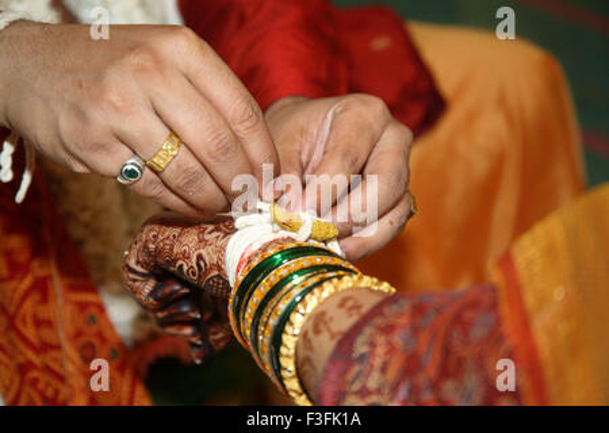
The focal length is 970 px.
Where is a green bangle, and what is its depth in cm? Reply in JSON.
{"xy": [283, 322], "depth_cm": 42.4}
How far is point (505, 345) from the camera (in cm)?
36.2
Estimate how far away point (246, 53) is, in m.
0.645
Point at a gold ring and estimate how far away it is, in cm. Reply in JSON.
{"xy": [165, 153], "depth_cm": 45.5}
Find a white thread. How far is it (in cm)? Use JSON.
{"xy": [263, 236], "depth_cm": 46.9}
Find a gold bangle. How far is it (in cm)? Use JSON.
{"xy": [301, 320], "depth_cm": 42.0}
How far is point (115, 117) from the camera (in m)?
0.446
